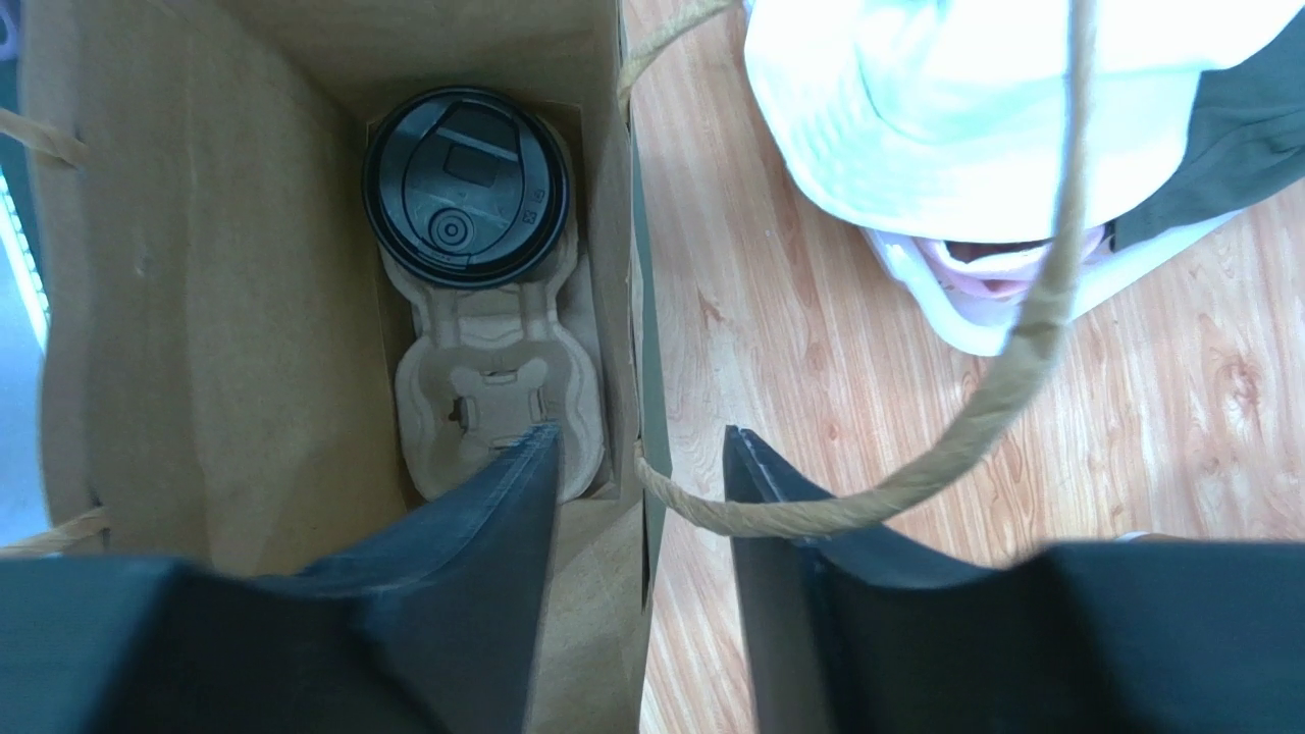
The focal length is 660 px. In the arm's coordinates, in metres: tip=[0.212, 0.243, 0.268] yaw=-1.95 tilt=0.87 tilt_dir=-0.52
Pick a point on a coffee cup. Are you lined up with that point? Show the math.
Coffee cup: pixel (464, 187)
Spot straight below the gripper: (587, 387)
Offset right in the image ≈ -0.059 m
Offset up in the image ≈ 0.099 m
Image right, in the arm's axes = (cos(yaw), sin(yaw)) = (cos(-1.95), sin(-1.95)) = (-0.370, -0.929)
Image up, in the arm's axes = (-sin(yaw), cos(yaw)) = (0.929, -0.370)
Move = offset right * image right + offset up * image up = -0.059 * (-0.370, -0.929) + 0.099 * (0.929, -0.370) = (0.114, 0.018) m
Target = tip + move = (0.212, 0.243) + (0.114, 0.018) = (0.326, 0.261) m
Length of the move = sqrt(0.114^2 + 0.018^2) = 0.115 m
Lined up (within 0.02 m)? 0.115 >= 0.02, so no
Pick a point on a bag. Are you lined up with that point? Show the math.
Bag: pixel (200, 306)
Spot straight below the gripper: (587, 387)
Offset right in the image ≈ -0.138 m
Offset up in the image ≈ 0.038 m
Image right, in the arm's axes = (cos(yaw), sin(yaw)) = (cos(-1.95), sin(-1.95)) = (-0.370, -0.929)
Image up, in the arm's axes = (-sin(yaw), cos(yaw)) = (0.929, -0.370)
Move = offset right * image right + offset up * image up = -0.138 * (-0.370, -0.929) + 0.038 * (0.929, -0.370) = (0.086, 0.114) m
Target = tip + move = (0.212, 0.243) + (0.086, 0.114) = (0.298, 0.357) m
Length of the move = sqrt(0.086^2 + 0.114^2) = 0.143 m
Lined up (within 0.02 m)? 0.143 >= 0.02, so no
